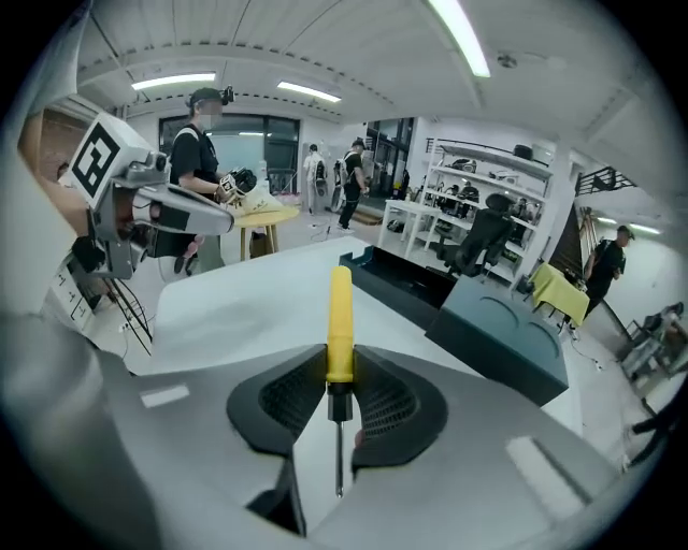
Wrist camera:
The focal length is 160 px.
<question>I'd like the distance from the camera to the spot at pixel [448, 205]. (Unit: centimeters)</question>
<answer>Roughly 376 cm.</answer>
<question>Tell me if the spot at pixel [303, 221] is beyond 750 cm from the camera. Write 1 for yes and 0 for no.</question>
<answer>0</answer>
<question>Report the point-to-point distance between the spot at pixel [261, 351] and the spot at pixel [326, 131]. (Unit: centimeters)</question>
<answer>It's about 554 cm.</answer>
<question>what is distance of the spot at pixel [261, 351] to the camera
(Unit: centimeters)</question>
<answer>Looks like 20 cm.</answer>
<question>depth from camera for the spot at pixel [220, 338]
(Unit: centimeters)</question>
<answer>It's roughly 21 cm from the lens.</answer>
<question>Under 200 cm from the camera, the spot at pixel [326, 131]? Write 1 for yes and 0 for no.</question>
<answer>0</answer>
